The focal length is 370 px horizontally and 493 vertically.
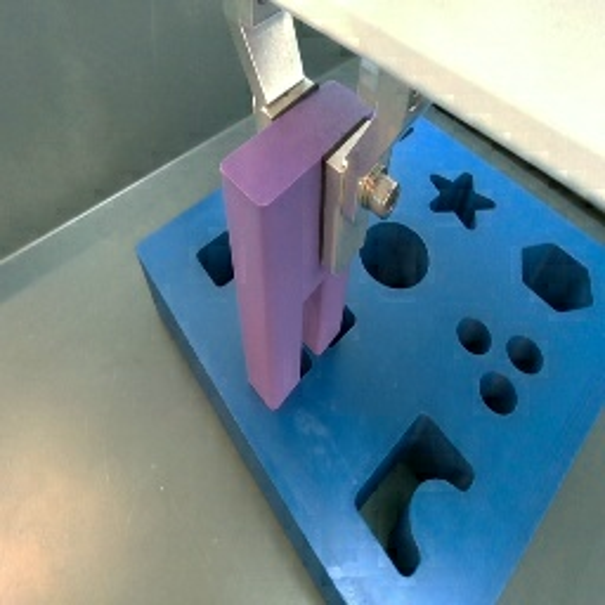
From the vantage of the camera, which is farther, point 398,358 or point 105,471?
point 105,471

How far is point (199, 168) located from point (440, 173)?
21.4 centimetres

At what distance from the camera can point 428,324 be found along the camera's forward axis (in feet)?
0.670

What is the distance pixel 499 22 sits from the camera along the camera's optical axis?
0.065m

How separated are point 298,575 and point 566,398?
0.152 metres

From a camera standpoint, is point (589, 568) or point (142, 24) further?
point (142, 24)

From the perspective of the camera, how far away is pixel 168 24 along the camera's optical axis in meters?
0.310

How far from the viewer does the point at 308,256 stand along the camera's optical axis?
0.139 metres

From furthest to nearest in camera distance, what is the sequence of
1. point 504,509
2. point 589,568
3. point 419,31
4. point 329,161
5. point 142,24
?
point 142,24 > point 589,568 > point 504,509 > point 329,161 > point 419,31

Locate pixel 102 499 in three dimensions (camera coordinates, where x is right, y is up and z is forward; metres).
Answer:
(-0.110, -0.085, 0.209)

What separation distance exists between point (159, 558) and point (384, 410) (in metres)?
0.132

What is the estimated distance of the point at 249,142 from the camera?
4.80 inches

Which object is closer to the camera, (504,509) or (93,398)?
(504,509)

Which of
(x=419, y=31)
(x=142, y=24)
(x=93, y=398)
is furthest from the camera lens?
(x=142, y=24)

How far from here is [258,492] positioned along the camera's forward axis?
210mm

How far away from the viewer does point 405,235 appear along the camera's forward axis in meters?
0.244

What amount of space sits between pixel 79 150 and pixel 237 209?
0.255 metres

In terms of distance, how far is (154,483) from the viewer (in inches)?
8.37

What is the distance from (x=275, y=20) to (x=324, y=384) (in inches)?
4.84

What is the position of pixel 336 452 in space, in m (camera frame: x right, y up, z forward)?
(0.019, -0.052, 0.171)

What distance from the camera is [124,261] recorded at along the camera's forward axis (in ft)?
0.962

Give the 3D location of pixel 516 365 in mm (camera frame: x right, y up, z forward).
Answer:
(126, -27, 209)

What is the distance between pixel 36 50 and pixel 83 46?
31mm
